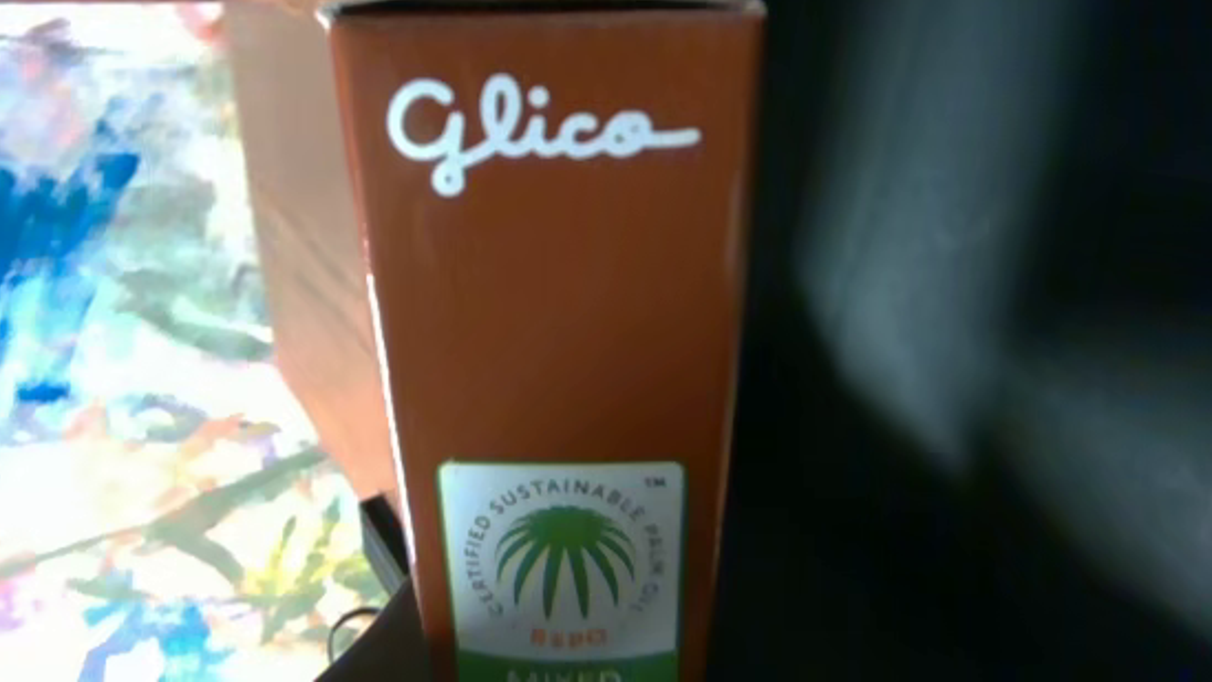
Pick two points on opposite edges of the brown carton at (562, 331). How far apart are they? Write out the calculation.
Real size ≈ 2.9 cm
Opposite edges: (376, 331), (738, 331)
Size in the image = 738 - 376 = 362 px
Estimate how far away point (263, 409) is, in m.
1.243
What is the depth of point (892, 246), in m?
0.170
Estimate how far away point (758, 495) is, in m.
0.224
